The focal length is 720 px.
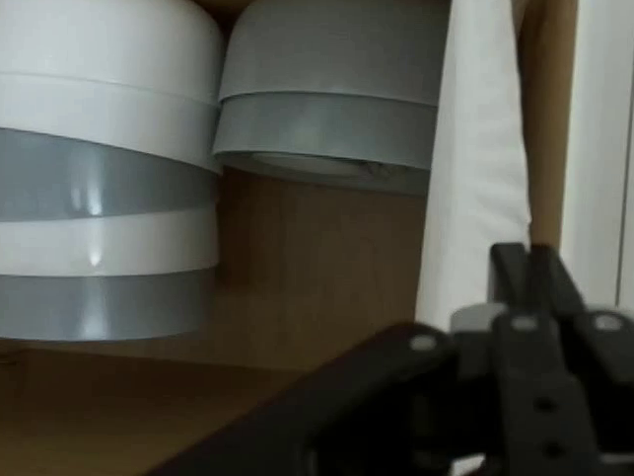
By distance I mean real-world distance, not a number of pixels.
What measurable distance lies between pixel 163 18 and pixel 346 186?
192 mm

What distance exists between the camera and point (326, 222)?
0.576 metres

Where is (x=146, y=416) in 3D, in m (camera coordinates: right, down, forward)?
(-0.099, 0.105, 0.444)

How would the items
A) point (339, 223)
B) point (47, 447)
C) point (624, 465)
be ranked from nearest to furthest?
point (624, 465) < point (47, 447) < point (339, 223)

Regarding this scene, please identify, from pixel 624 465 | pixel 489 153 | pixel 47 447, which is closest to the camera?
pixel 624 465

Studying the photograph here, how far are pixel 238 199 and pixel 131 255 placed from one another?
0.187 metres

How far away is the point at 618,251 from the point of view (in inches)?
8.52

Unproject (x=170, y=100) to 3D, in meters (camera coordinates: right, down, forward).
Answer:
(-0.083, -0.078, 0.418)

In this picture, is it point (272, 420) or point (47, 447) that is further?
point (47, 447)

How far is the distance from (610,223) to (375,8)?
8.33 inches

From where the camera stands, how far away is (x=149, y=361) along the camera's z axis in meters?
0.578

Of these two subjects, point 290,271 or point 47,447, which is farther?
point 290,271

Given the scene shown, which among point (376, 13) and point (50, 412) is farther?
point (50, 412)

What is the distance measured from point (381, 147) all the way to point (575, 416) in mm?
288

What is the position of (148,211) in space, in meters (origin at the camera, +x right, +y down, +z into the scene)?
(-0.093, -0.015, 0.415)

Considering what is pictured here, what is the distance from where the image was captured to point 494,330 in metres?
0.122

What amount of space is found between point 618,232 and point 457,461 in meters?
0.121

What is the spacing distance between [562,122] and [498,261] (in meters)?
0.097

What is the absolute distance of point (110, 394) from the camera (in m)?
0.484

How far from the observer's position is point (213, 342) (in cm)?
59.2

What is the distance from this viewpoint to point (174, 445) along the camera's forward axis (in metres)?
0.390

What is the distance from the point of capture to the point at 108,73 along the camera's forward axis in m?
0.398

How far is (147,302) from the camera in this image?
41.8 centimetres
